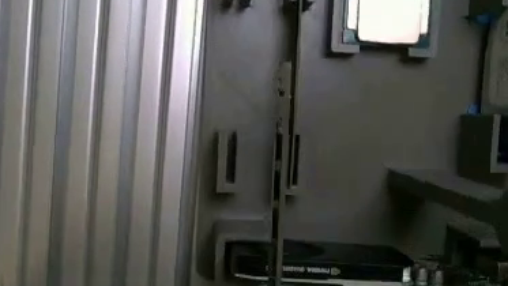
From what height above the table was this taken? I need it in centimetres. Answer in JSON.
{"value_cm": 33.1}
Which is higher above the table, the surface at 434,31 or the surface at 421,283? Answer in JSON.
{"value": "surface at 421,283"}
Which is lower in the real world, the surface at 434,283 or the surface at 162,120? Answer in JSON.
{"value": "surface at 162,120"}
